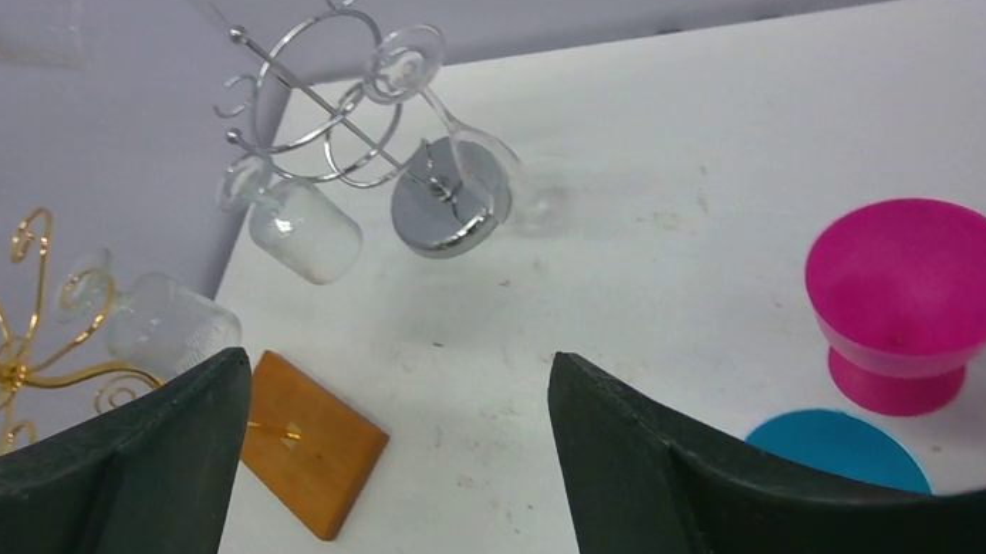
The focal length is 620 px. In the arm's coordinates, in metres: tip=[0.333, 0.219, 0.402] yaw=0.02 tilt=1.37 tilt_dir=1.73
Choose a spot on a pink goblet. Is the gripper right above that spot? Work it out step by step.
Pink goblet: at (909, 270)
Spot straight below the gripper: (713, 510)
Error right in the picture ≈ 0.137 m
Error up in the picture ≈ 0.087 m
Picture right, in the arm's axes = (cos(yaw), sin(yaw)) = (cos(0.02), sin(0.02)) = (1.000, 0.020)
Picture up, in the arm's axes = (-sin(yaw), cos(yaw)) = (-0.020, 1.000)
Move = error right · picture right + error up · picture up = 0.137 · (1.000, 0.020) + 0.087 · (-0.020, 1.000) = (0.135, 0.090) m
New position = tip + move = (0.333, 0.219) + (0.135, 0.090) = (0.468, 0.309) m
Distance to move = √(0.135² + 0.090²) = 0.162 m
Lined up (within 0.02 m)? 0.162 ≥ 0.02, so no
